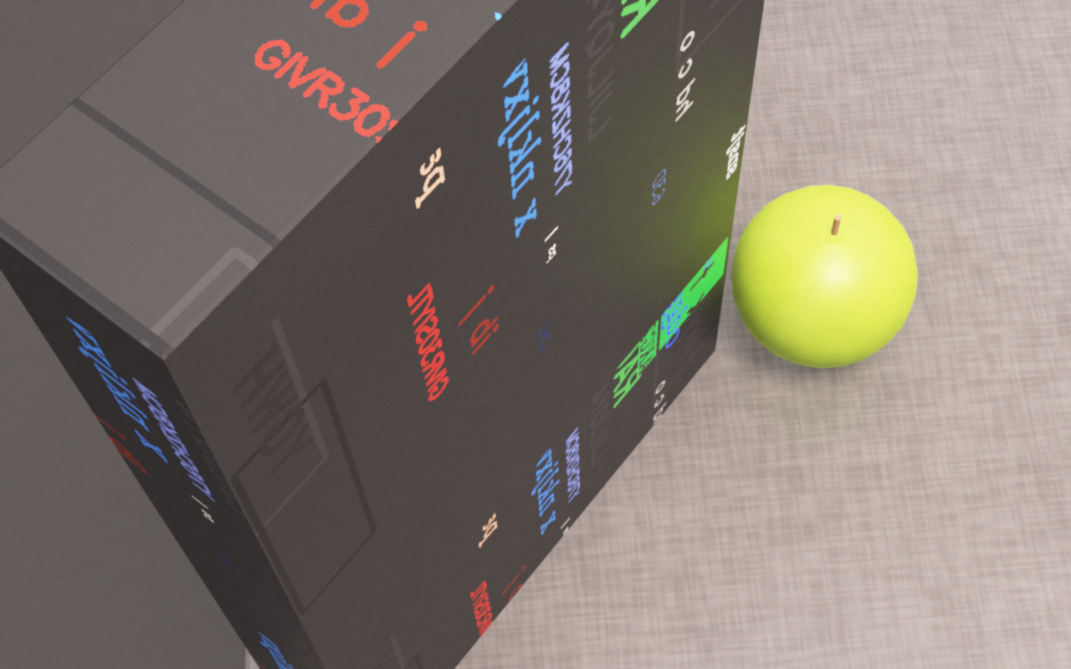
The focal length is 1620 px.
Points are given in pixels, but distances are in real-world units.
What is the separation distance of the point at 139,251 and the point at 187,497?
10.2cm

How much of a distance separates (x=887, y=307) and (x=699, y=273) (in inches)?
3.03

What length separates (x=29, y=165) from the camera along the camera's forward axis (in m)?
0.295

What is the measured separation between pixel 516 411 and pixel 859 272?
162mm

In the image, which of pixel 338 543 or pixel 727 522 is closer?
pixel 338 543

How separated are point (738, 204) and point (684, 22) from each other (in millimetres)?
254

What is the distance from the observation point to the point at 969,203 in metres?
0.635

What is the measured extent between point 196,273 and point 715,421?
1.113ft

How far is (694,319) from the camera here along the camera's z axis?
1.825 ft

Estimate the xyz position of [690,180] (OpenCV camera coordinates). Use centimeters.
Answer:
(4.4, -4.4, 46.4)

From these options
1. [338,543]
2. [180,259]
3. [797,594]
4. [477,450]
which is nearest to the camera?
[180,259]

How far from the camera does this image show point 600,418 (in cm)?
52.8

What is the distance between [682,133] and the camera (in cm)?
43.5

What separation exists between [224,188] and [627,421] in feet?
0.944

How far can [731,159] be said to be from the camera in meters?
0.486

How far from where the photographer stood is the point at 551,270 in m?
0.410

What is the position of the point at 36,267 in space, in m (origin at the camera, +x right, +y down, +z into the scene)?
(-0.088, -0.012, 0.288)

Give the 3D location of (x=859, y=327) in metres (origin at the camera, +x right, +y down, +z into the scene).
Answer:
(0.112, -0.002, 0.561)

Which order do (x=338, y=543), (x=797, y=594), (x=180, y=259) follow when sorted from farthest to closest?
1. (x=797, y=594)
2. (x=338, y=543)
3. (x=180, y=259)

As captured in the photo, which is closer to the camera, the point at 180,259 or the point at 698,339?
the point at 180,259

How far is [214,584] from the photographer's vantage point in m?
0.461

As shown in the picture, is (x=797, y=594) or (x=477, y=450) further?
(x=797, y=594)

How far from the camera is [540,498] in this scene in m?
0.522
